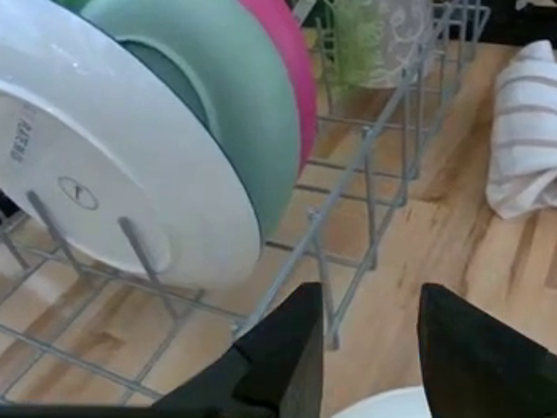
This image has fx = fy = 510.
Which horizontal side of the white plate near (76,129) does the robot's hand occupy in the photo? right
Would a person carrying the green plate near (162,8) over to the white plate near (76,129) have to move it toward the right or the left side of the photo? left
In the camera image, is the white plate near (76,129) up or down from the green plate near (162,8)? down
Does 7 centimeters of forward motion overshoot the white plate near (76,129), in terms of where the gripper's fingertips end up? no
